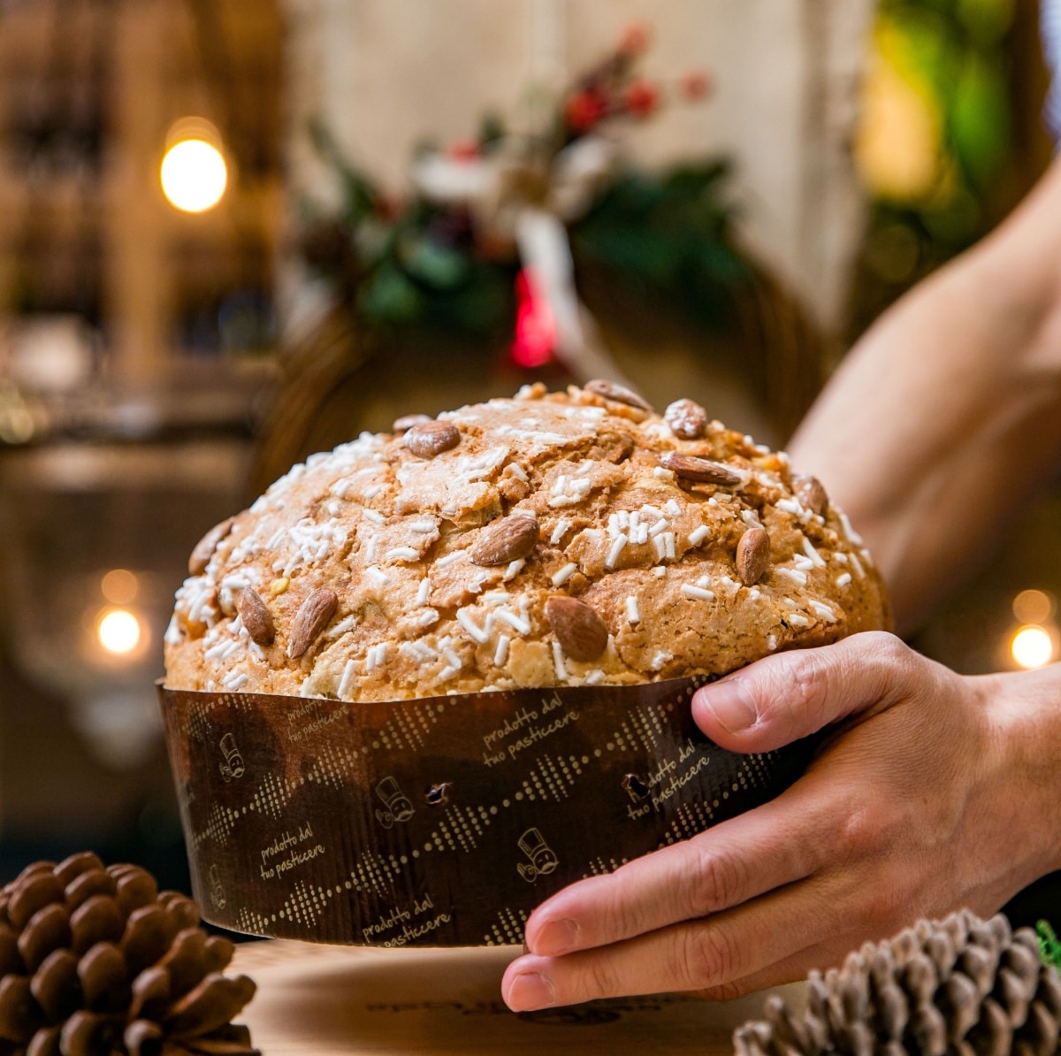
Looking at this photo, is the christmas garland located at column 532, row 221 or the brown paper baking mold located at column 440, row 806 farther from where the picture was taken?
christmas garland
